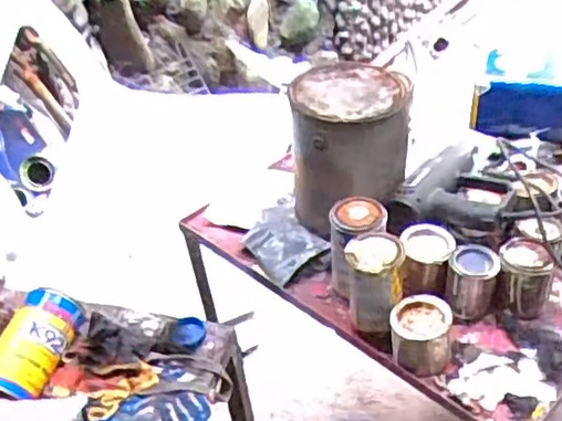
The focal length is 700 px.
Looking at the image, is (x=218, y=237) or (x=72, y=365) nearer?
(x=72, y=365)

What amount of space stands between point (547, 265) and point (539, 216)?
0.096m

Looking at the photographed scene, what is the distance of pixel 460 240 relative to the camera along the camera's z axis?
3.034 feet

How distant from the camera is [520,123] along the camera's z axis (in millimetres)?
1146

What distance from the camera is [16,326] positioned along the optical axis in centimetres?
84.8

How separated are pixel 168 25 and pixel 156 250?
1.346 meters

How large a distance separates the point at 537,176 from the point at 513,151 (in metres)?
0.102

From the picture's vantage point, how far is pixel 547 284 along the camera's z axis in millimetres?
870

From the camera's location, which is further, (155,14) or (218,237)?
(155,14)

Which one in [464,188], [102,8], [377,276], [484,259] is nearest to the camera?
[377,276]

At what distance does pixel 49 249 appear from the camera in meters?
1.548

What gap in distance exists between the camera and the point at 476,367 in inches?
32.92

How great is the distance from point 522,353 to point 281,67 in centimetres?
215.5

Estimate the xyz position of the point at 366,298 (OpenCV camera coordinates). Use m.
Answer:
(0.104, 0.107, 0.835)

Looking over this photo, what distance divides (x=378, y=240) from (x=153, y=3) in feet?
6.823

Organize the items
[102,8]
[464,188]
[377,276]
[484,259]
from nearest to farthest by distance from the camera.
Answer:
[377,276], [484,259], [464,188], [102,8]

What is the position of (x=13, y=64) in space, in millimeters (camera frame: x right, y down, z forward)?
(-693, -380, 1946)

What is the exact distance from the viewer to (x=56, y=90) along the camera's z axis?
7.556 ft

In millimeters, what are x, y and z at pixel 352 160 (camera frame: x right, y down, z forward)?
(100, -69, 971)

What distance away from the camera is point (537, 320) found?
886 mm

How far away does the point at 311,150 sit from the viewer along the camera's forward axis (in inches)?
37.73

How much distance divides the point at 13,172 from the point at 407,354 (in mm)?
1047

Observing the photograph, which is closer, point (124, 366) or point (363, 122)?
point (124, 366)
